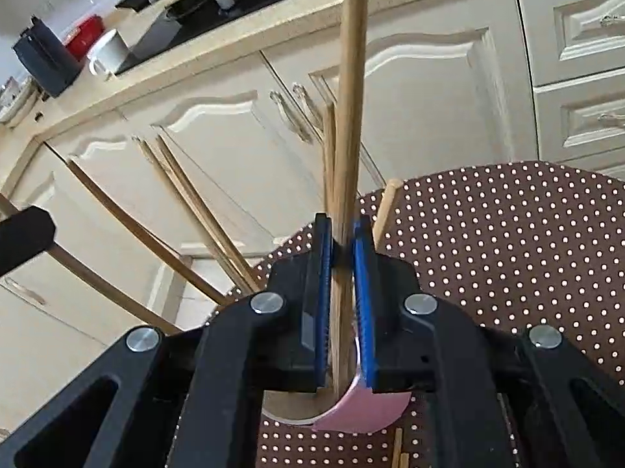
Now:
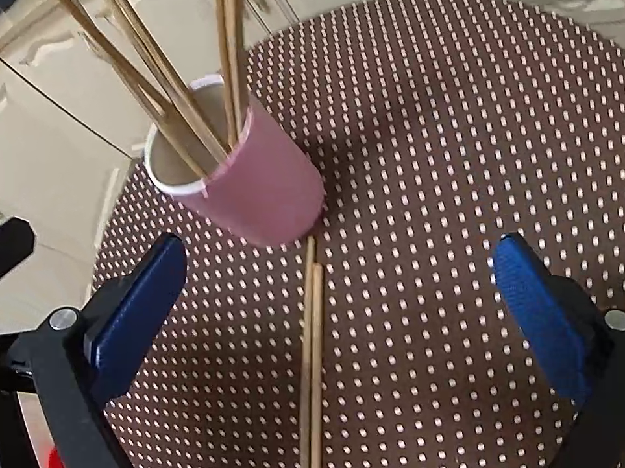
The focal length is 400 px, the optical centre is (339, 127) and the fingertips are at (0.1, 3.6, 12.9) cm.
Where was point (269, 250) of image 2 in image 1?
[355, 435]
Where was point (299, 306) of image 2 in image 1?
out of view
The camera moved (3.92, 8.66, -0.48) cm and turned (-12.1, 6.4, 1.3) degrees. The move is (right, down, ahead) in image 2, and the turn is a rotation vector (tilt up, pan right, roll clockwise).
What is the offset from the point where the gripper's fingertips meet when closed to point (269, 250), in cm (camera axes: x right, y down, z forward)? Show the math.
In image 1: (355, 435)
Lens distortion: too large to triangulate
Depth by eye: about 28.5 cm
Right of the camera: about -5.2 cm
Down from the camera: about 9.2 cm
Offset = (right, down, depth) - fingertips = (-5.2, 9.2, 28.5) - (0.1, 3.6, 12.9) = (-5.3, 5.6, 15.6) cm
Between the fingers? no
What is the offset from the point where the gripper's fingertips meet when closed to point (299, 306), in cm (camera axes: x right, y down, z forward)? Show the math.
In image 1: out of view, so can't triangulate
Depth by eye: about 25.4 cm
Right of the camera: about -2.7 cm
Down from the camera: about 12.3 cm
Offset = (right, down, depth) - fingertips = (-2.7, 12.3, 25.4) - (0.1, 3.6, 12.9) = (-2.8, 8.7, 12.5) cm
Between the fingers? no
